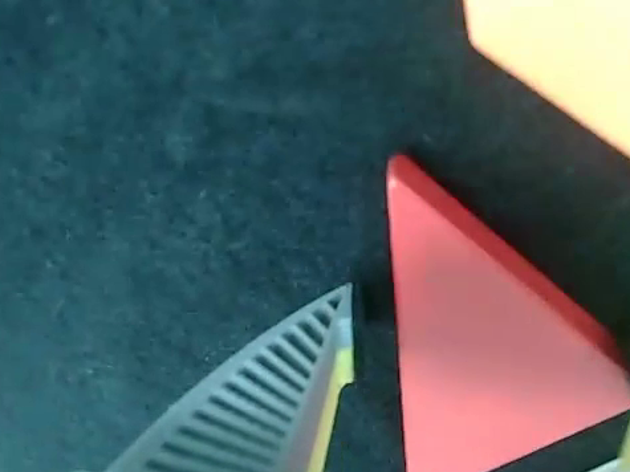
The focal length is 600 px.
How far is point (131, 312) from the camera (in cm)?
12.8
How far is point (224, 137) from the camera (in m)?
0.099
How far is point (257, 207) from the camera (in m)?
0.107
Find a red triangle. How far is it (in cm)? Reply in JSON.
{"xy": [508, 370], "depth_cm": 11.1}
